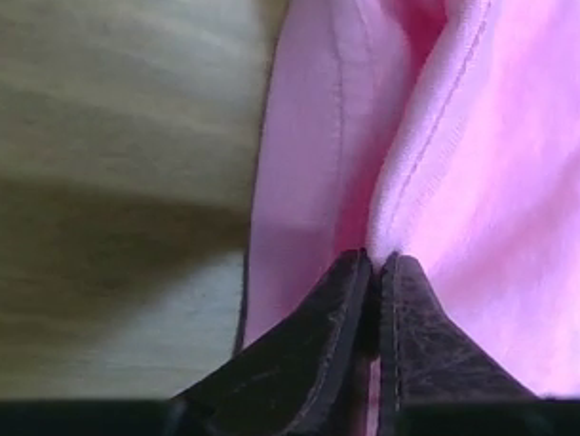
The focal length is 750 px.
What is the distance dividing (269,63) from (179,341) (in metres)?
0.059

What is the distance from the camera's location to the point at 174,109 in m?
0.143

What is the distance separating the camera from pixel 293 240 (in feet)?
0.514

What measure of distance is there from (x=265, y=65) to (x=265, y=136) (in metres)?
0.014

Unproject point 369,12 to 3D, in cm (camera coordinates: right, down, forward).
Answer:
(1.5, -3.9, 14.1)

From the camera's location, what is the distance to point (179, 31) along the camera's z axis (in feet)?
0.455

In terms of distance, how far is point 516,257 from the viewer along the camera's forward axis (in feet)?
0.606

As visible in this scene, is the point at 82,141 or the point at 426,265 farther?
the point at 426,265

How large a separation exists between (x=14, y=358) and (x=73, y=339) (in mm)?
10

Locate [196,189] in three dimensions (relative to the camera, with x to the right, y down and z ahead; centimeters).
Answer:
(-1.8, -0.6, 15.0)

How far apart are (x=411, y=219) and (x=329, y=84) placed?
3.3cm

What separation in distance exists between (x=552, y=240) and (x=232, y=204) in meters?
0.089

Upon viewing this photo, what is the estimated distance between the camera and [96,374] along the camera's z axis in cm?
15.3

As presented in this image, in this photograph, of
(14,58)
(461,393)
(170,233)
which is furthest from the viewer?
(170,233)

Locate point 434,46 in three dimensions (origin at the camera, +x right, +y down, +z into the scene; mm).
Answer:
(28, -33, 140)

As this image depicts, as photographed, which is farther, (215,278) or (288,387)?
(215,278)

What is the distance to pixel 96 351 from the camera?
0.498 ft

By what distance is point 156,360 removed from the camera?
15.8cm

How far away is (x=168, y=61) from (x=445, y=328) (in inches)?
2.88

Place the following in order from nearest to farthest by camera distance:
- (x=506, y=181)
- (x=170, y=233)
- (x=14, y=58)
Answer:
(x=14, y=58) < (x=170, y=233) < (x=506, y=181)

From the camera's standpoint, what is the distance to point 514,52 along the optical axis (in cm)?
16.2

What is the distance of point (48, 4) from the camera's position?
0.421ft

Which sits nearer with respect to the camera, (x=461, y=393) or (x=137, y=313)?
(x=461, y=393)
